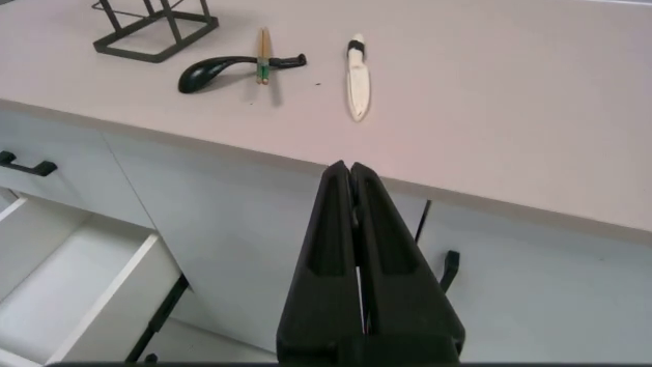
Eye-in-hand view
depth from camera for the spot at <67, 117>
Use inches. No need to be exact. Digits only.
15

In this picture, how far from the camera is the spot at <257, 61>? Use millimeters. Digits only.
405

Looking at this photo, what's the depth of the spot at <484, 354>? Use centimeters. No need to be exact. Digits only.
56

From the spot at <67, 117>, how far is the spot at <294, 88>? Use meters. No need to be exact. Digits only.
0.26

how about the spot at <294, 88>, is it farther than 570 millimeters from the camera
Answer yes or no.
No.

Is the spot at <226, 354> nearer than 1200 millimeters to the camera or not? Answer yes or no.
Yes.

